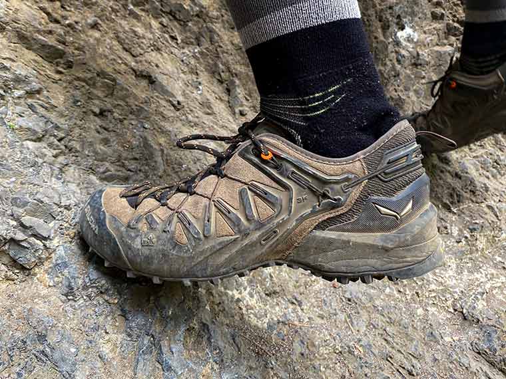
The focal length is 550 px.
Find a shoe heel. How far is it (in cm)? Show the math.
Pixel: (375, 251)
Opposite edges: (290, 258), (441, 244)
Apparent size = sqrt((441 - 290)**2 + (258 - 244)**2) = 152 px
Real size ~ 12.7 cm
Distance from the camera = focal length * real size / apparent size = 550 * 12.7 / 152 = 46.0 cm
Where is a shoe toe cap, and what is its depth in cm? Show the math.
Pixel: (100, 231)
Opposite edges: (89, 198), (115, 265)
Apparent size = sqrt((115 - 89)**2 + (265 - 198)**2) = 72 px
Real size ~ 6.0 cm
Distance from the camera = focal length * real size / apparent size = 550 * 6.0 / 72 = 45.8 cm
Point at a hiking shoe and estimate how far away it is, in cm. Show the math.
Pixel: (275, 214)
Opposite edges: (80, 225), (432, 206)
Apparent size = sqrt((432 - 80)**2 + (225 - 206)**2) = 353 px
Real size ~ 29.1 cm
Distance from the camera = focal length * real size / apparent size = 550 * 29.1 / 353 = 45.3 cm
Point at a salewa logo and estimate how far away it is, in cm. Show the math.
Pixel: (394, 213)
Opposite edges: (378, 211), (412, 209)
Apparent size = sqrt((412 - 378)**2 + (211 - 209)**2) = 34 px
Real size ~ 2.8 cm
Distance from the camera = focal length * real size / apparent size = 550 * 2.8 / 34 = 45.3 cm
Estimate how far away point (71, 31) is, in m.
0.618
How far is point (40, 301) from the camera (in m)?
0.454
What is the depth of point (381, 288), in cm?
64.4
